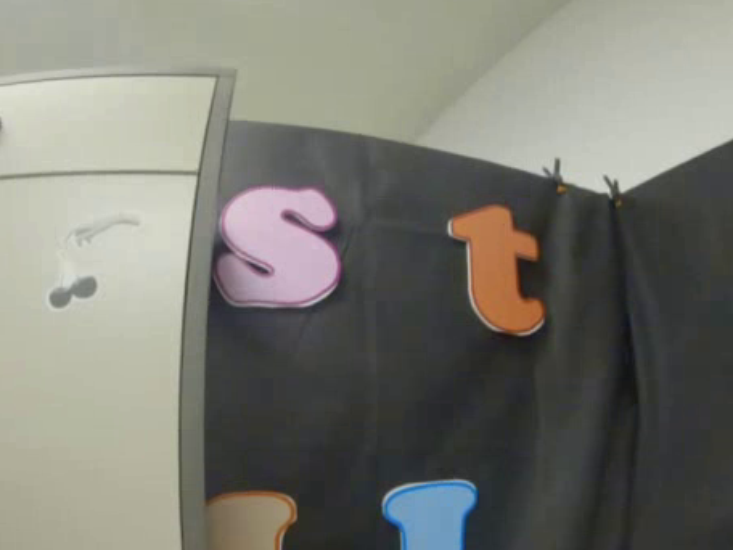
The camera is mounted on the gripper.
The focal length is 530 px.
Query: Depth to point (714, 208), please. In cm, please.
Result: Around 84.2 centimeters
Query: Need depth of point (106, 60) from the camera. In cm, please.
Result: Around 175.6 centimeters
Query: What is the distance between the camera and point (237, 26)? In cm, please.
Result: Around 173.4 centimeters
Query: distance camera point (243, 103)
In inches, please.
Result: Around 84.2 inches
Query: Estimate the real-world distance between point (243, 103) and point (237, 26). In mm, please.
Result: Around 468 millimeters
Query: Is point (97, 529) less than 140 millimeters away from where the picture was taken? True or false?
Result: False
